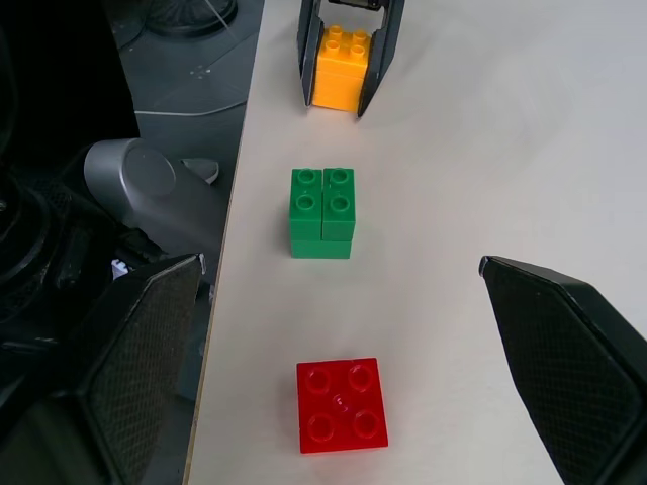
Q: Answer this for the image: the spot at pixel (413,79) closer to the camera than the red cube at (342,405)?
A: No.
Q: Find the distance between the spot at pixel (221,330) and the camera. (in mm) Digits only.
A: 211
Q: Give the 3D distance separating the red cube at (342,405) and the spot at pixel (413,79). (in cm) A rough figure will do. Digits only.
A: 26
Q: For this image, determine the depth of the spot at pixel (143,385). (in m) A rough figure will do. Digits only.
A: 0.07
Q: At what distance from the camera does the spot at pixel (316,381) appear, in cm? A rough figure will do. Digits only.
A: 16
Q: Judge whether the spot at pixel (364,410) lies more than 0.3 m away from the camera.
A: No.
